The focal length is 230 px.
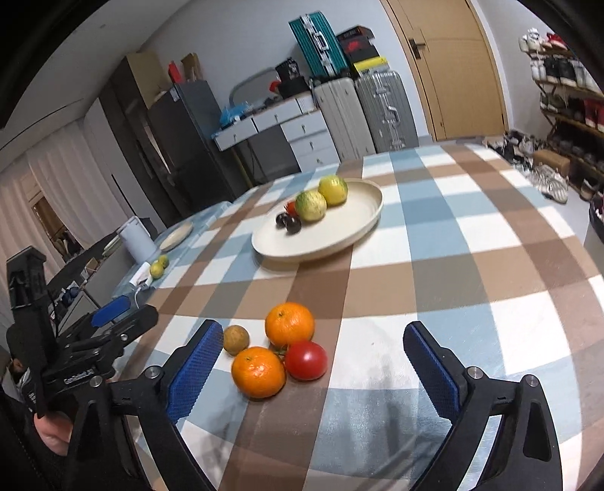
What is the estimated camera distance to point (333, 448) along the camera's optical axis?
0.377 feet

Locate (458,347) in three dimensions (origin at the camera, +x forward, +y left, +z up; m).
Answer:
(0.135, -0.105, -0.062)

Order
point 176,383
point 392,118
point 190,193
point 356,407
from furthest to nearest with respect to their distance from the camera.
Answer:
point 190,193
point 392,118
point 356,407
point 176,383

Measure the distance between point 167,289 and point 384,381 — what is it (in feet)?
1.337

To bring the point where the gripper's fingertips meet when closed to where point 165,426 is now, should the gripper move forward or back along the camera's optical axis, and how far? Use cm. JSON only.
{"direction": "back", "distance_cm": 8.6}

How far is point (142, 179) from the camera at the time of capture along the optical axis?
7.222ft

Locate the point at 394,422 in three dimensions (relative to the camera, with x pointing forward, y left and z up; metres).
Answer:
(0.115, -0.052, -0.103)

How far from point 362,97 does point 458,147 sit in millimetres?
1315

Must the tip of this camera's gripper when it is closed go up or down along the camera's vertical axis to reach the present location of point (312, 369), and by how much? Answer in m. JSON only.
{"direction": "down", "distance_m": 0.039}

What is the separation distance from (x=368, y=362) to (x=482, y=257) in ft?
0.488

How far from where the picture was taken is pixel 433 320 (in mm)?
161

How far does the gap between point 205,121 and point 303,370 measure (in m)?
2.336

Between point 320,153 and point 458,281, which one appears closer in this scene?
point 458,281

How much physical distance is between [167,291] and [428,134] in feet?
7.739

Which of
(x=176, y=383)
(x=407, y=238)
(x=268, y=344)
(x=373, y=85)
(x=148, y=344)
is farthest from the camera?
(x=373, y=85)

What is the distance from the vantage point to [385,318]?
18.1cm

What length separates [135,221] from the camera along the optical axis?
908 mm

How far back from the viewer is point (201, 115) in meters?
1.669

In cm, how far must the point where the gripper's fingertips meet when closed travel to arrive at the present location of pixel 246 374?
6.8

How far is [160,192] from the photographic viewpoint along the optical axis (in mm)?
2303

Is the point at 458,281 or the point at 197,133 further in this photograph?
the point at 197,133

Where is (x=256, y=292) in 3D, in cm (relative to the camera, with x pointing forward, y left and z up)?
(27.3, 6.8, -3.8)

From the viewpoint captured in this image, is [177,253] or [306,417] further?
[177,253]

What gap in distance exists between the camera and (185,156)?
6.129 feet

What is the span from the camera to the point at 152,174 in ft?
7.029

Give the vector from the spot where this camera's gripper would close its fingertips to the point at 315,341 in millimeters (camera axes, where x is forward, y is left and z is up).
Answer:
(61, -1, -32)

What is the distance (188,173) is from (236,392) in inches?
95.03
